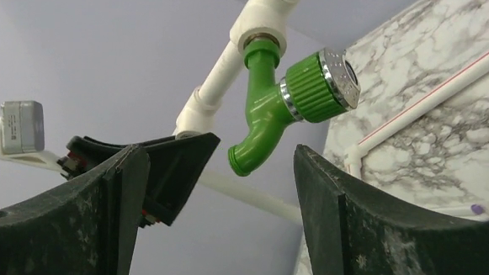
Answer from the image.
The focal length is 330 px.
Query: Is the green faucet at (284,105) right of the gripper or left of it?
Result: right
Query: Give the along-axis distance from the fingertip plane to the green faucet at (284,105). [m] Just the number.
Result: 0.042
